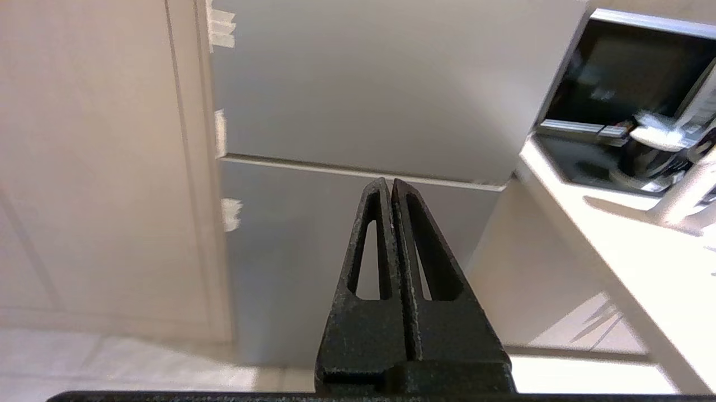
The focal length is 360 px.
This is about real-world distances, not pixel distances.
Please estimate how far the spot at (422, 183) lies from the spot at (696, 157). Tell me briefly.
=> 18.9 inches
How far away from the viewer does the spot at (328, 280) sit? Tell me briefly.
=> 36.6 inches from the camera.
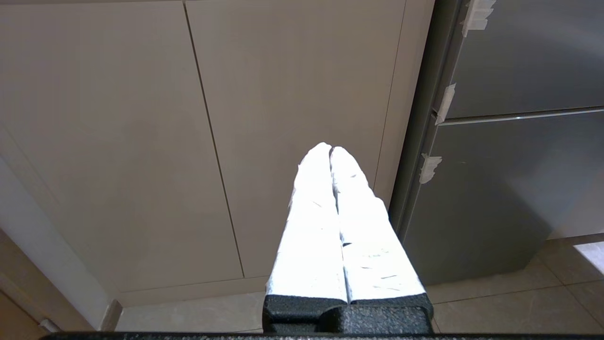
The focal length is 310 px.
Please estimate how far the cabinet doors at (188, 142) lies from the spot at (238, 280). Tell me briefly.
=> 23.6 inches
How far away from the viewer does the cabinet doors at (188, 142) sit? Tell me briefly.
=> 26.7 inches from the camera.
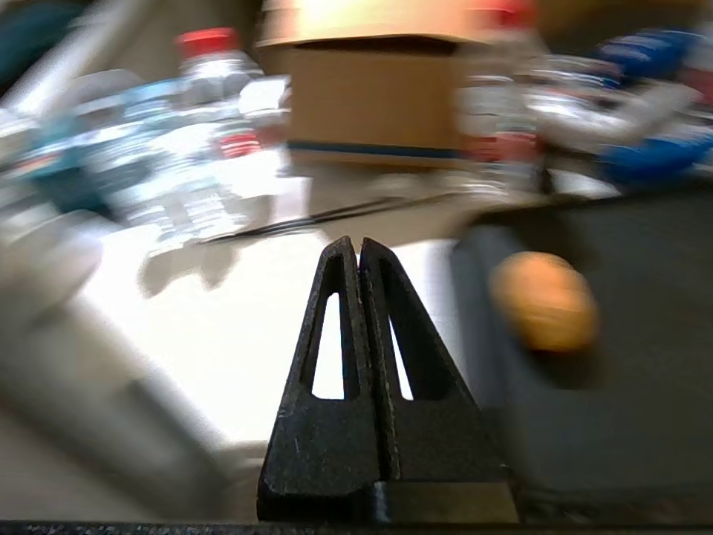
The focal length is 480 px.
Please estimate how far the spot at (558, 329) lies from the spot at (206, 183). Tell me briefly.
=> 17.1 inches
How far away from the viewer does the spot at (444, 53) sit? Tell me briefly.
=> 19.6 inches from the camera.
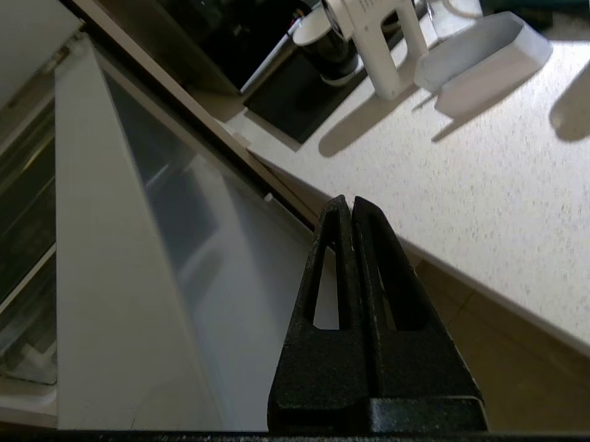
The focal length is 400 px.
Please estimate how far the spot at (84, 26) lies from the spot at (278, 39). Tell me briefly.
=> 20.2 inches
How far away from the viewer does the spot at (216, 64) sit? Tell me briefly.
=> 35.8 inches from the camera.
